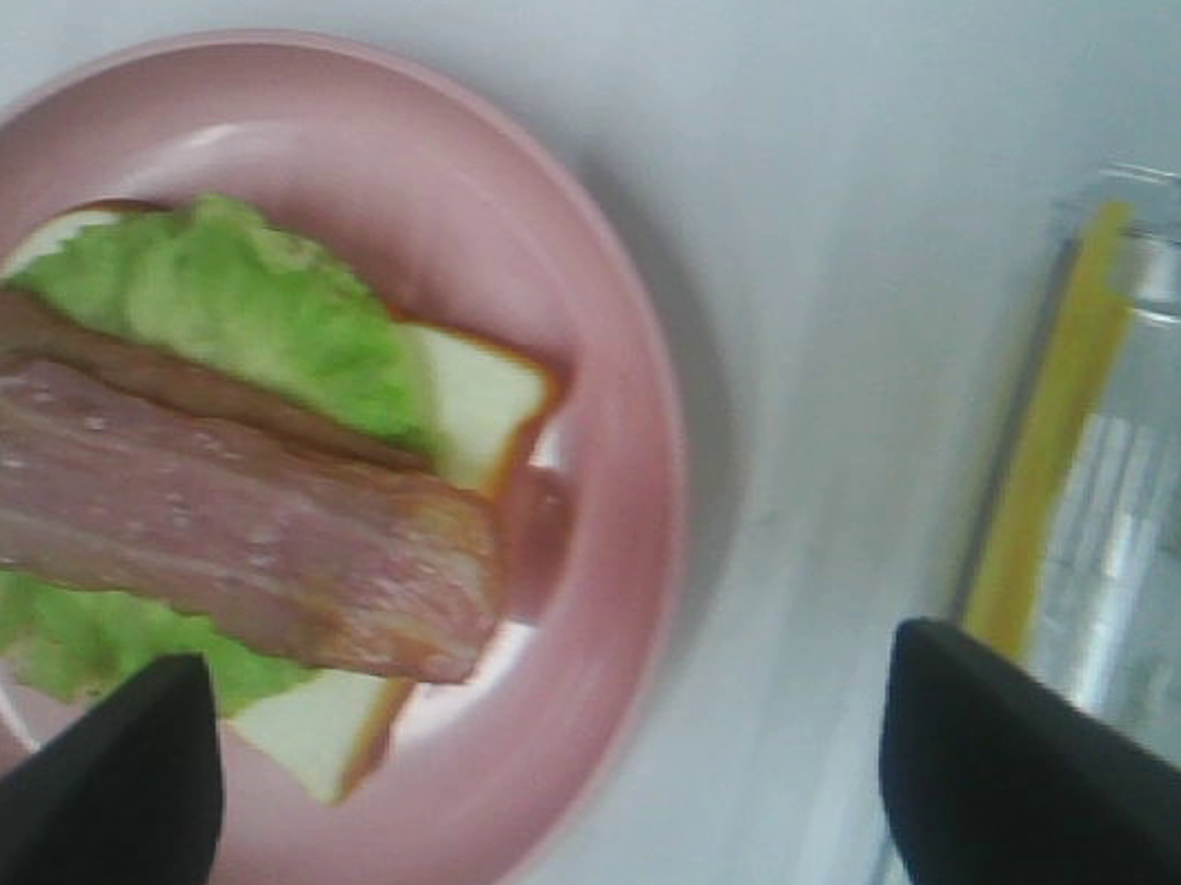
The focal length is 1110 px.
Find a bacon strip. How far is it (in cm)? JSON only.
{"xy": [323, 559], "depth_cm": 23.1}
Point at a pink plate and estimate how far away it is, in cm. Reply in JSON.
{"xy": [359, 147], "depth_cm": 25.5}
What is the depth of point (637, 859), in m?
0.259
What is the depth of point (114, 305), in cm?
24.7
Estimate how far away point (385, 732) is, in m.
0.251
